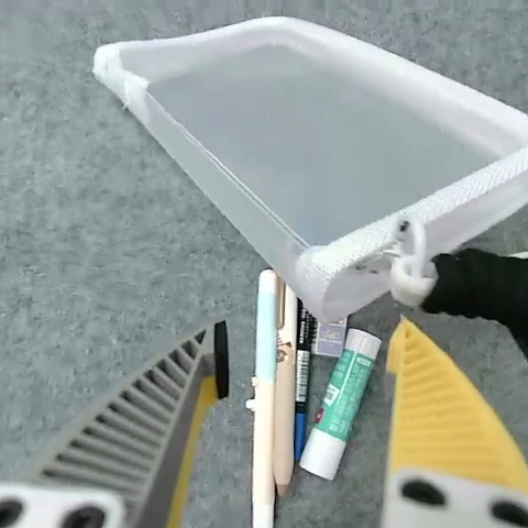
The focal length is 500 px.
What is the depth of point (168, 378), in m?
0.101
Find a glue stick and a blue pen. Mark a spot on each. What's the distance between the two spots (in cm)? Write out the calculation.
Glue stick: at (342, 408), depth: about 26.9 cm
Blue pen: at (303, 380), depth: about 27.9 cm
Gap in the image plane: about 2.4 cm
Depth gap = 27.9 - 26.9 = 1.0 cm
Distance = sqrt(gap in the image plane^2 + depth gap^2) = sqrt(2.4^2 + 1.0^2) = 2.6 cm
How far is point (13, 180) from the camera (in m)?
0.288
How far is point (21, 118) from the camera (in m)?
0.297
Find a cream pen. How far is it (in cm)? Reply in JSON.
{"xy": [267, 397], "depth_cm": 27.2}
